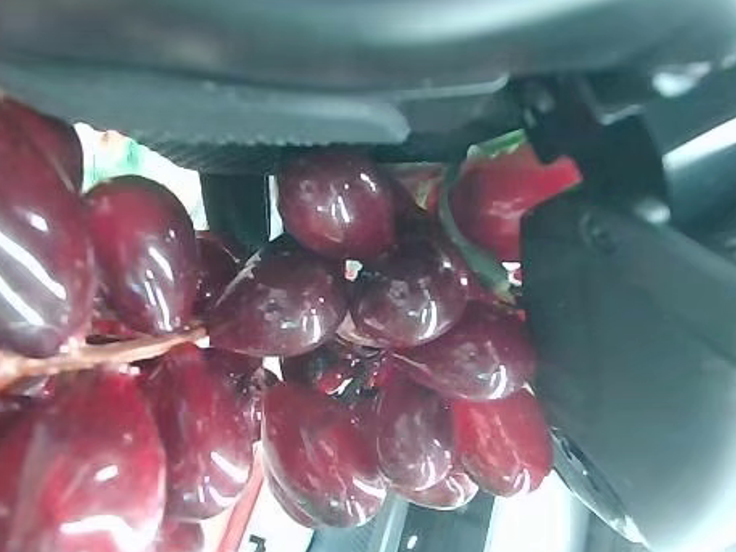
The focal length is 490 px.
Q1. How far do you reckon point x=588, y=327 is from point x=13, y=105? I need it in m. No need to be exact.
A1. 0.08 metres

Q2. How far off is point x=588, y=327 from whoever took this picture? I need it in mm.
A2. 73 millimetres

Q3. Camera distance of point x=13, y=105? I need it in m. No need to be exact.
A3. 0.06 metres

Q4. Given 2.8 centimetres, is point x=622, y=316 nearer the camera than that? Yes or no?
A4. no

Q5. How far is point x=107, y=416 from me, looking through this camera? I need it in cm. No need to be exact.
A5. 7 centimetres

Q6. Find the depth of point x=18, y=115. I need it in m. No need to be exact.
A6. 0.06 metres

